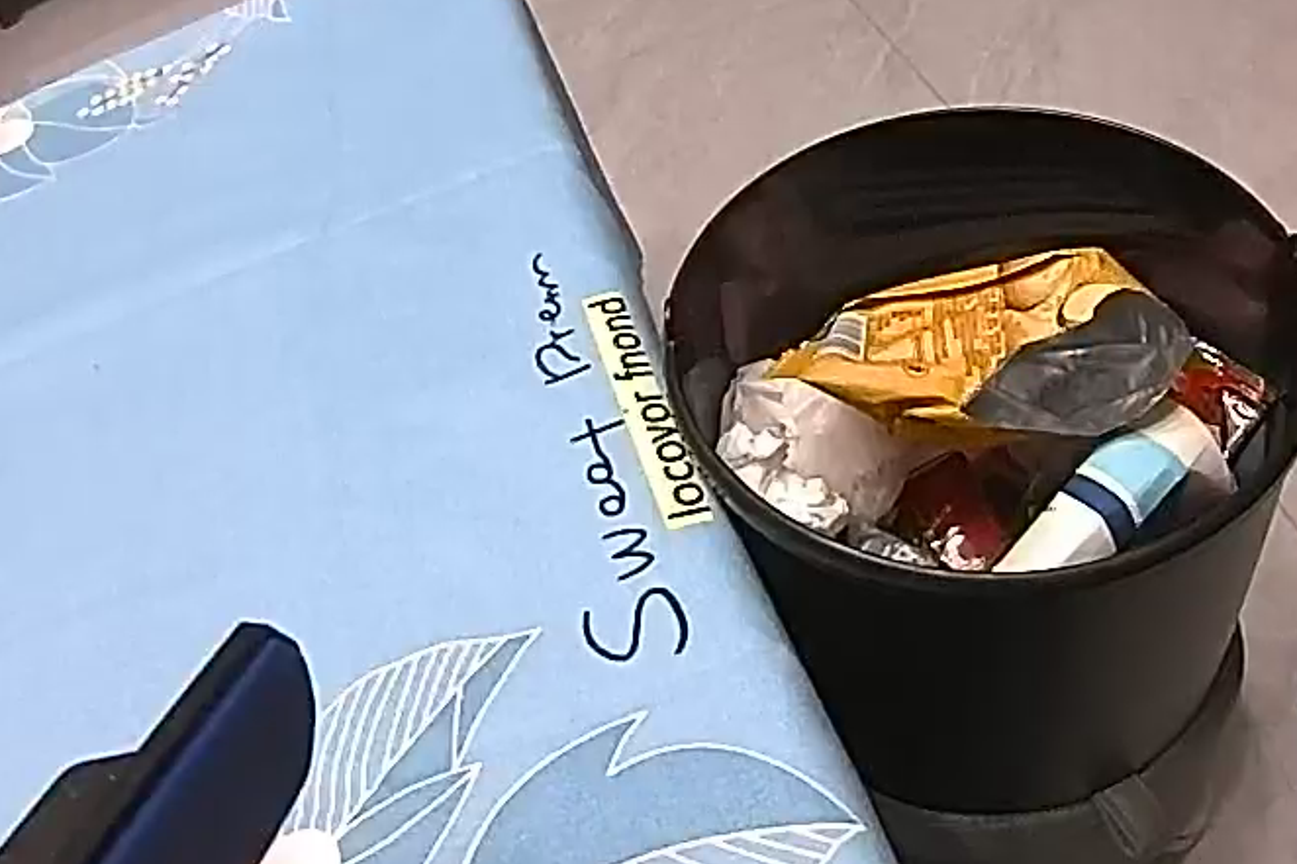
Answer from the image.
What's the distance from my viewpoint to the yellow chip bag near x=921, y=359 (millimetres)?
The camera is separated from the yellow chip bag near x=921, y=359 by 373mm.

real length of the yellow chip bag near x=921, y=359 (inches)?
At full length, the yellow chip bag near x=921, y=359 measures close to 4.9in.

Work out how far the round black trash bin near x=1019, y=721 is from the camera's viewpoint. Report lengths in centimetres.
The camera sees the round black trash bin near x=1019, y=721 at a depth of 36.9cm.

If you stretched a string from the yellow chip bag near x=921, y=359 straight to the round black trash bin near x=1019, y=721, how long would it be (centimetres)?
The 3D distance between the yellow chip bag near x=921, y=359 and the round black trash bin near x=1019, y=721 comes to 12.3cm.

